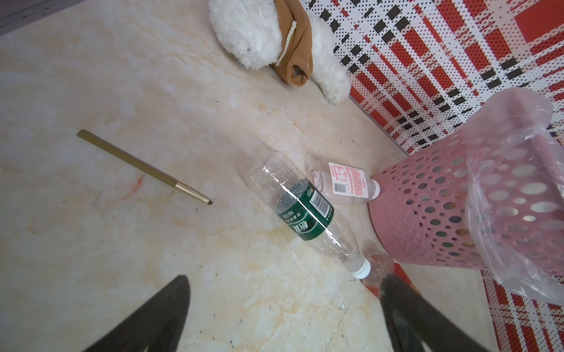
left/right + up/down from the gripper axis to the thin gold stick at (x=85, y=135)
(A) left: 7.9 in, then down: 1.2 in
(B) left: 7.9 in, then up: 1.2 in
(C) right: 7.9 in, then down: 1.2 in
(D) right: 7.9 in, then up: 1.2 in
(B) left: 7.9 in, then up: 1.2 in
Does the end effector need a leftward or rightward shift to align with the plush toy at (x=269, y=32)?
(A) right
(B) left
(B) left
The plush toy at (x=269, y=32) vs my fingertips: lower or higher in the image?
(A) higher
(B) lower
(A) higher
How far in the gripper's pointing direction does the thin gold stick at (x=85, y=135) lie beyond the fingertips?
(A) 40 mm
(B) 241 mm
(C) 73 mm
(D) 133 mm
(D) 133 mm
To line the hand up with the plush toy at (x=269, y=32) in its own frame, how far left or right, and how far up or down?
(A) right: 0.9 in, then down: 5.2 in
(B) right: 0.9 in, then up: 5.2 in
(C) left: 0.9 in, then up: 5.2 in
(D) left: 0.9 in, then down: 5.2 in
(C) left: 0.9 in, then up: 5.2 in
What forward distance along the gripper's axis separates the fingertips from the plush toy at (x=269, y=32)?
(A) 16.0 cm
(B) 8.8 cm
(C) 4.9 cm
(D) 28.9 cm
(D) 28.9 cm
